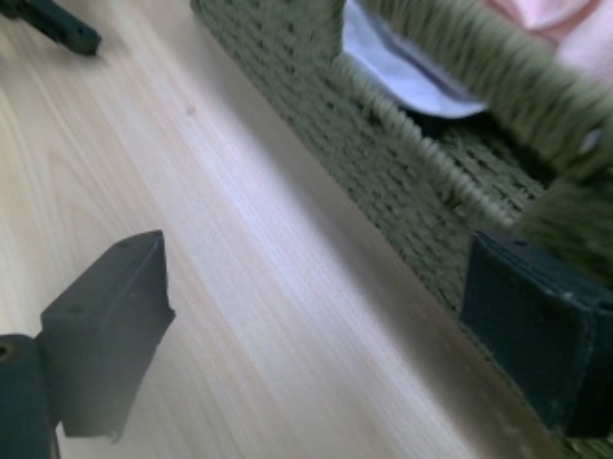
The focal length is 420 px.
Depth order question: does the point at <246, 161> come after the point at <458, 402> going away from the camera? Format: JSON

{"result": true}

Depth order question: does the point at <512, 322> come after the white cloth at pixel <408, 65> going away from the camera? Format: JSON

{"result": false}

Depth order question: does the point at <451, 437> come after the point at <25, 83> going away from the camera? Format: JSON

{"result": false}

Please compute the straight-line distance between the point at <246, 161> and the white cloth at pixel <408, 65>. Answer in cm. Format: JSON

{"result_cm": 9.2}

The point at <345, 119> — depth? Answer in cm. Format: JSON

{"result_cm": 16.2}

How far is the point at <418, 203> from where the picture was taken? Answer in cm. Format: JSON

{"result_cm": 15.2}

